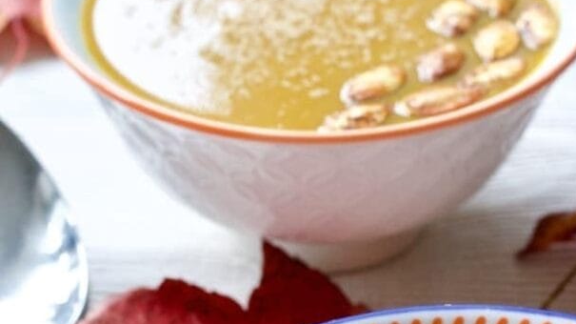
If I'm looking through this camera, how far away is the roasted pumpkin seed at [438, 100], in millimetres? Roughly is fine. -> Roughly 513 millimeters from the viewpoint.
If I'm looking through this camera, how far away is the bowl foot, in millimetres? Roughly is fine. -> Roughly 555 millimeters from the viewpoint.
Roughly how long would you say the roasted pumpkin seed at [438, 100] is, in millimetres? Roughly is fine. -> close to 24 millimeters
